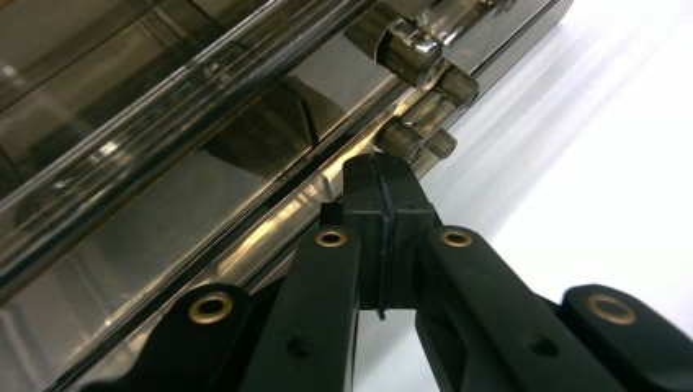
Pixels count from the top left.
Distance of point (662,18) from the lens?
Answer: 6.9 inches
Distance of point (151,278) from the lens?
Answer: 2.5 inches
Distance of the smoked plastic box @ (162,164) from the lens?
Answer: 1.9 inches
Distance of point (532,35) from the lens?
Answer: 6.1 inches
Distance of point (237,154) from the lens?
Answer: 2.5 inches
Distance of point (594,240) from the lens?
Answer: 5.5 inches
